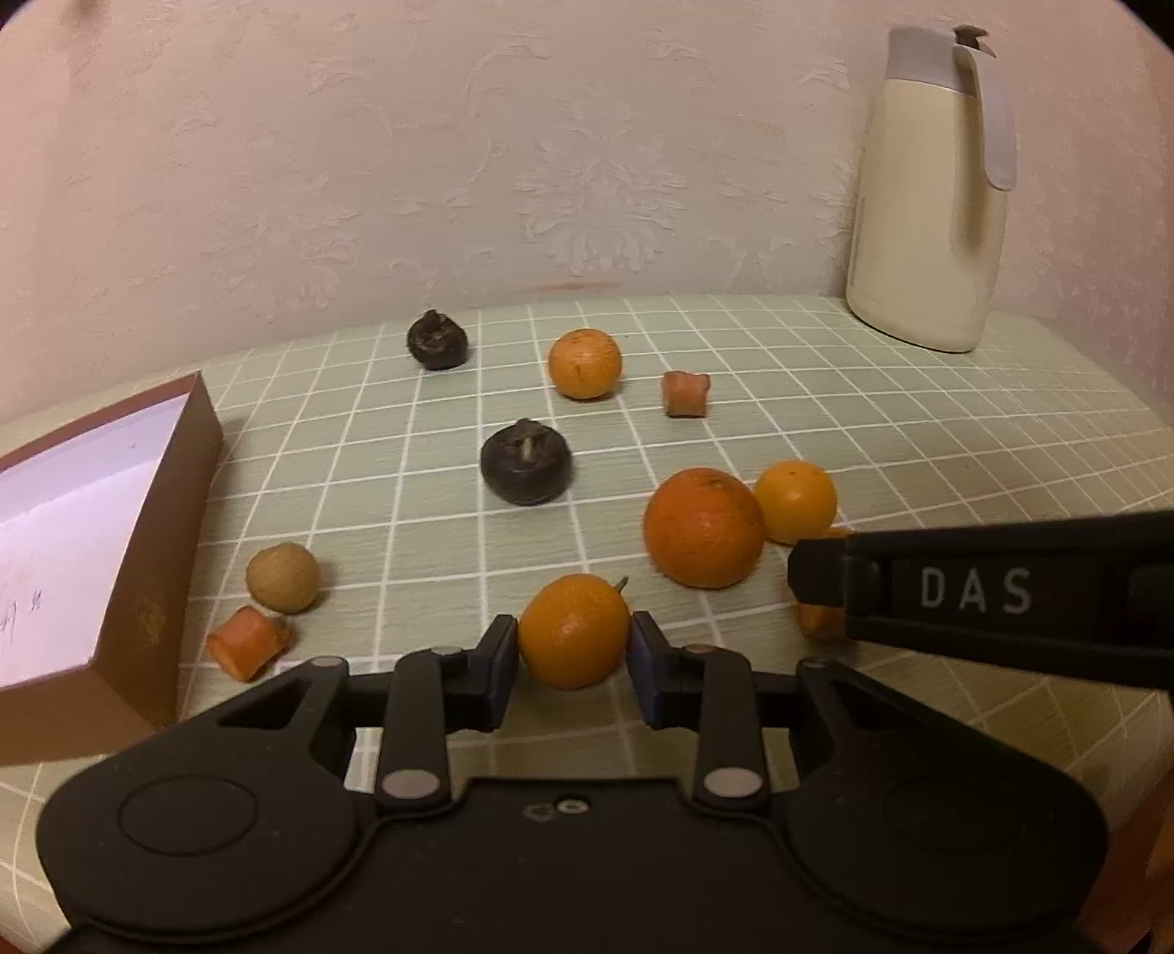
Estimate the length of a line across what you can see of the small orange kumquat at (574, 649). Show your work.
Actual span ≈ 3.1 cm
Opposite edges: (574, 574), (574, 690)
Apparent span = 690 - 574 = 116 px
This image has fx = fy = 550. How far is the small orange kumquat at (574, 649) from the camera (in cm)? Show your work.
Distance = focal length · actual span / apparent span = 550 · 3.1 / 116 = 14.7 cm
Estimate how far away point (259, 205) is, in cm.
33.9
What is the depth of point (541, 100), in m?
0.34
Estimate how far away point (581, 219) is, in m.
0.40
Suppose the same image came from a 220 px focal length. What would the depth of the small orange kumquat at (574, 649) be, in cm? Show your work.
Distance = focal length · actual span / apparent span = 220 · 3.1 / 116 = 5.9 cm
